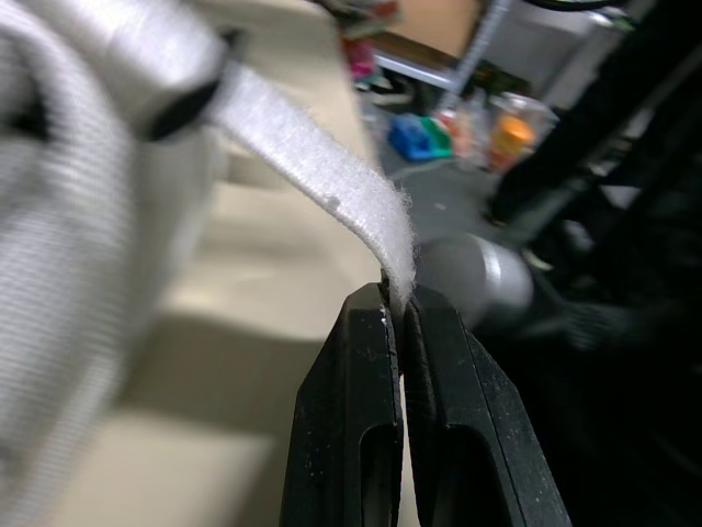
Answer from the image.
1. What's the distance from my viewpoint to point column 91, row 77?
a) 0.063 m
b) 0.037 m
a
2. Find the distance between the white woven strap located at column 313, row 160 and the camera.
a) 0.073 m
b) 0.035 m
a
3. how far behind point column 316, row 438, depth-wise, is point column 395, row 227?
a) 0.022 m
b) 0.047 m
a
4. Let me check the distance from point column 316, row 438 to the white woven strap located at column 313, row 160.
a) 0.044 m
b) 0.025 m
a
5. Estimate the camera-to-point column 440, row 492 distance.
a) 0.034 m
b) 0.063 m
b
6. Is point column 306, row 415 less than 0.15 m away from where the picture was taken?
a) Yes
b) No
a
